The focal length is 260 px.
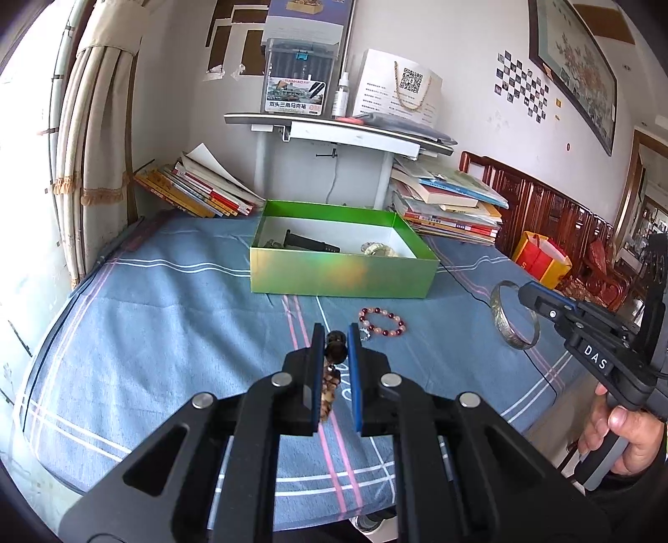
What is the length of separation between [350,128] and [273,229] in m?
0.235

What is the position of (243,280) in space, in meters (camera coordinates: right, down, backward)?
(-0.137, 0.023, -0.374)

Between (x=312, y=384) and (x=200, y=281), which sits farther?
(x=200, y=281)

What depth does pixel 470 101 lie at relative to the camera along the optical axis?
677mm

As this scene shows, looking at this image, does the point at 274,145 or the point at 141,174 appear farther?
the point at 274,145

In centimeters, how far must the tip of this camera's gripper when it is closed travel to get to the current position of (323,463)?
14.0

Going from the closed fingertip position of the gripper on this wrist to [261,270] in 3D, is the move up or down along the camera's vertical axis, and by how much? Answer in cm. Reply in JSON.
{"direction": "up", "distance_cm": 2.7}

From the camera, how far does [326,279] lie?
355 mm

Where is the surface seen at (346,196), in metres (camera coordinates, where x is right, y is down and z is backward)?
(0.040, -0.209, -0.768)

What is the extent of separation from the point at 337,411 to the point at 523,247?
0.990 metres

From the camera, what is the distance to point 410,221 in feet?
2.098

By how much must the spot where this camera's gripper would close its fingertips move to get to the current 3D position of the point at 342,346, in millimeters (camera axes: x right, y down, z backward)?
(4, 3, 15)

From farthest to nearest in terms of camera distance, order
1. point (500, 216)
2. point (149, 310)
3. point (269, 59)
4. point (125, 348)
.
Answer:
1. point (500, 216)
2. point (269, 59)
3. point (149, 310)
4. point (125, 348)

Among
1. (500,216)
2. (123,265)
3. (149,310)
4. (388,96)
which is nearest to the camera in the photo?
(149,310)

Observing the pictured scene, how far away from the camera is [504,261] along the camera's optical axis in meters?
0.588

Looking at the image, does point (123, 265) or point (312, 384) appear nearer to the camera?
point (312, 384)

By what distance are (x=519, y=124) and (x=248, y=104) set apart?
1.061 meters

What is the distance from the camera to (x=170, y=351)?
0.236 metres

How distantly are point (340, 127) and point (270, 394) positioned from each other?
42.6 centimetres

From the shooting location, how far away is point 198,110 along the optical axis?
0.518 m

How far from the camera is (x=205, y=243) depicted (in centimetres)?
43.8

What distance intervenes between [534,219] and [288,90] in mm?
1294

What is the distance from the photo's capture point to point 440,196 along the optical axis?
0.547 metres

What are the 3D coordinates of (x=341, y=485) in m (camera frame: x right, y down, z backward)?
(0.006, 0.182, -0.153)

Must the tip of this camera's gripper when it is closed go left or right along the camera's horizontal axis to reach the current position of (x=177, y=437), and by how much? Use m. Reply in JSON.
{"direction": "left", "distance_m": 0.040}

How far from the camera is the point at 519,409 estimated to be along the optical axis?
0.719 feet

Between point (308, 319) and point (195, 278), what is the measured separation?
0.188 metres
